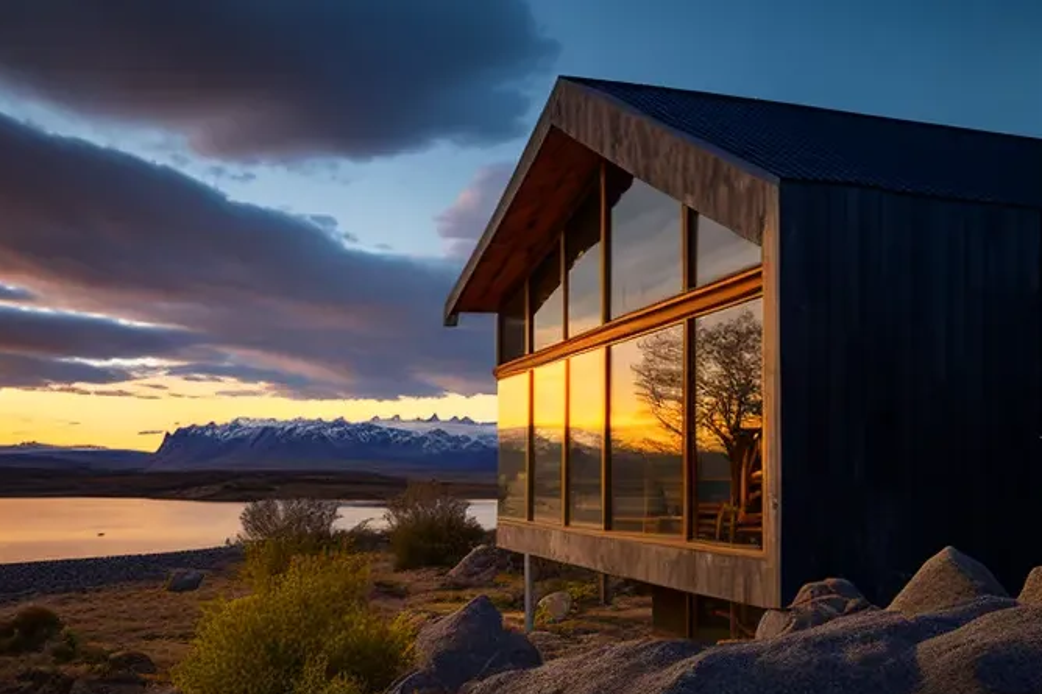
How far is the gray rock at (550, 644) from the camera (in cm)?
979.3
